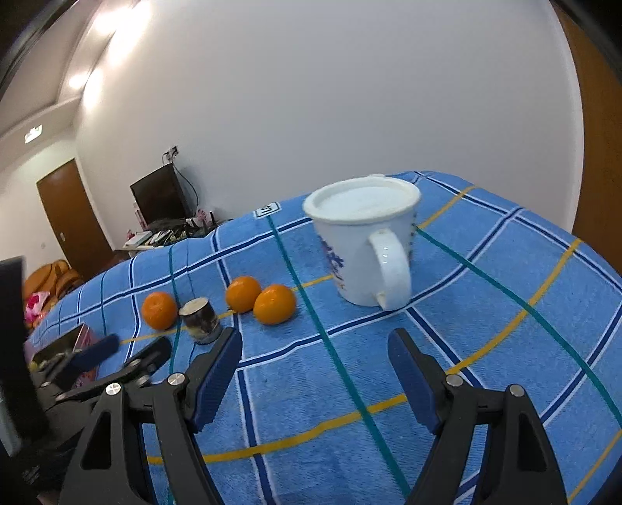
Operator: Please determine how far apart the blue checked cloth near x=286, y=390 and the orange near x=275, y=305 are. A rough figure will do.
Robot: About 0.08 m.
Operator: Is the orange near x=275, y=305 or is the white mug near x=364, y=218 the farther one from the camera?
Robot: The orange.
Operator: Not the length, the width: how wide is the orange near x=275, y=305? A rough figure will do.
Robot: About 0.04 m.
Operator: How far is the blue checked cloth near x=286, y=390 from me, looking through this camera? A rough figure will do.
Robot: About 0.16 m.
